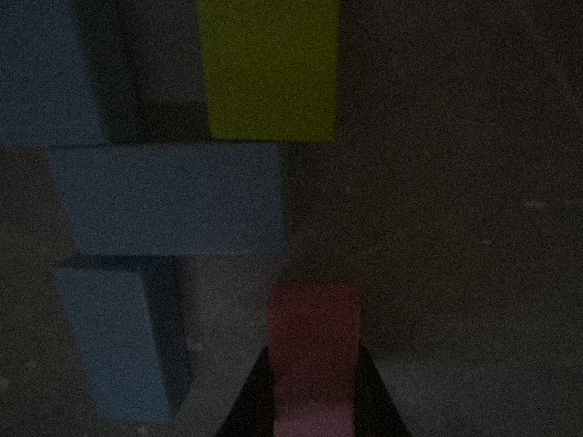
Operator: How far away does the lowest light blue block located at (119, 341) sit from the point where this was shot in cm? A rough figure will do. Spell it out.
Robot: Eight centimetres.
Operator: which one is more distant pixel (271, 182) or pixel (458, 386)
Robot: Pixel (458, 386).
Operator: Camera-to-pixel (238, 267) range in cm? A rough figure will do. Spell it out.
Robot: Nine centimetres.
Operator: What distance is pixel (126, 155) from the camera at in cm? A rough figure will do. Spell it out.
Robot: Six centimetres.
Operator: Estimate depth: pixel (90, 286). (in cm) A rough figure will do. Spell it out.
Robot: Eight centimetres.
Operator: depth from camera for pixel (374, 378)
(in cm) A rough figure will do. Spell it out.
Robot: Seven centimetres.
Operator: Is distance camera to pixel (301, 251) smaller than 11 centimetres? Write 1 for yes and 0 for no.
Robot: 1
